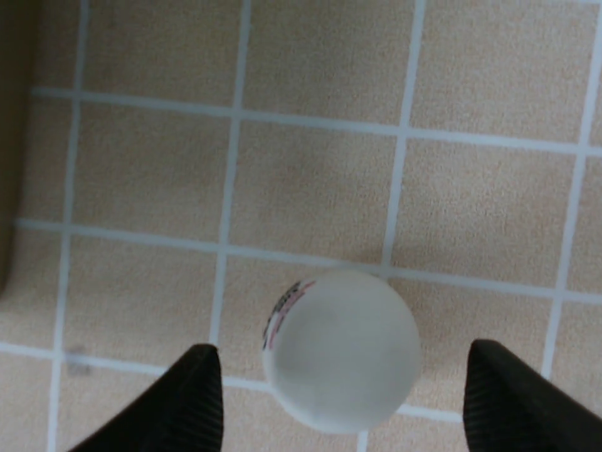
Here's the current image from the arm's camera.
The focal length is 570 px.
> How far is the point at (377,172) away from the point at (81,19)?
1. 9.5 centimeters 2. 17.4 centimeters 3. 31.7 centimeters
1
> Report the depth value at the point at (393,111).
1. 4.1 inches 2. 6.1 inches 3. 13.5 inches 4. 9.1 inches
2
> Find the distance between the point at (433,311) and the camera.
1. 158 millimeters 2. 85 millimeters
1
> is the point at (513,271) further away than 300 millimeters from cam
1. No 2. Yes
1
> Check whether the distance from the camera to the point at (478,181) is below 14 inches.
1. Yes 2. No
1
